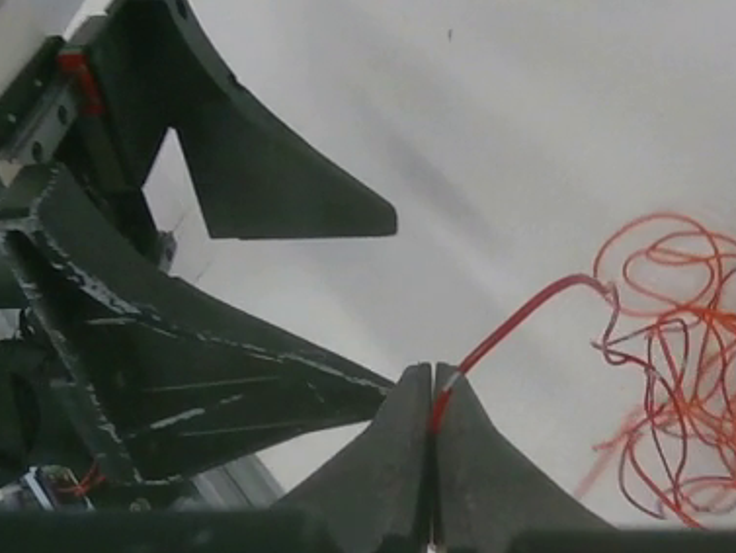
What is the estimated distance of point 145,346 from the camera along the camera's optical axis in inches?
7.78

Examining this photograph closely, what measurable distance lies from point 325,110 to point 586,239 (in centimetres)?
18.9

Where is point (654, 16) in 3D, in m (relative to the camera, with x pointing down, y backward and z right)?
(-0.138, -0.392, 0.152)

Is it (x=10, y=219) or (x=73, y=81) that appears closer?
(x=10, y=219)

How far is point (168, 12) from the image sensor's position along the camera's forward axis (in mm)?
249

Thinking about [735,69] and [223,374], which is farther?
[735,69]

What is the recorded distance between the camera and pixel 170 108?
272mm

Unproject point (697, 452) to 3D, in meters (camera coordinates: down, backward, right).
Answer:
(0.085, -0.355, 0.161)

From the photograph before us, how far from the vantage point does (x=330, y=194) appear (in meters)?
0.297

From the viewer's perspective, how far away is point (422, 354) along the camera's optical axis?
1.420 feet

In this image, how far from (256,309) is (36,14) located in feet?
0.986

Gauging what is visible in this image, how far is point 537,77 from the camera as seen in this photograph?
1.377ft

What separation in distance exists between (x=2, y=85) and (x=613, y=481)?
0.315 metres

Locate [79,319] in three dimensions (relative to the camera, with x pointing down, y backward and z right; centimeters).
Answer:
(1.0, -18.4, -6.7)

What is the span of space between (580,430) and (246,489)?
219 millimetres

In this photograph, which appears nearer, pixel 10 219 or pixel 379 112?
pixel 10 219

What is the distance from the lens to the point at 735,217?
1.183 feet

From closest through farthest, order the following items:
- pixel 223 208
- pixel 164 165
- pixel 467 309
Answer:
pixel 223 208 → pixel 467 309 → pixel 164 165

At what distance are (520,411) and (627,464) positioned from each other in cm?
6.2

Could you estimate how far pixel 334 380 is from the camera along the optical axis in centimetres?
21.8

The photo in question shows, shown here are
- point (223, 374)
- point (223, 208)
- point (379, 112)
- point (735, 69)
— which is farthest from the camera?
point (379, 112)

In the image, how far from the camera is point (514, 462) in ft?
0.307
